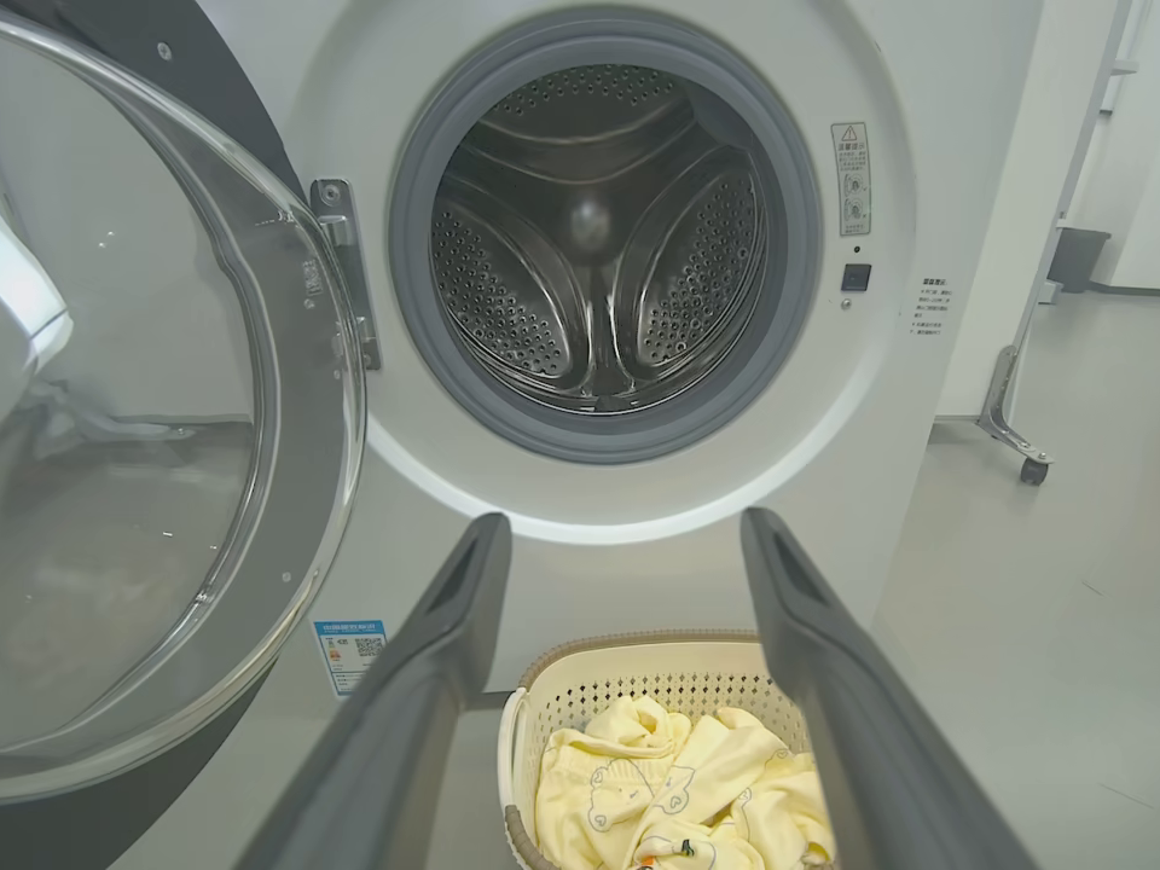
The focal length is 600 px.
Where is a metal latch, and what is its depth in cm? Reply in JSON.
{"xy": [330, 197], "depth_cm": 41.0}
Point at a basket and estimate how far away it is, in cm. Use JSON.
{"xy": [695, 668], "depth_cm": 54.8}
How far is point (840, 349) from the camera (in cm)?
49.1
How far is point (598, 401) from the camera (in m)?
0.515
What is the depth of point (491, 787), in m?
0.537
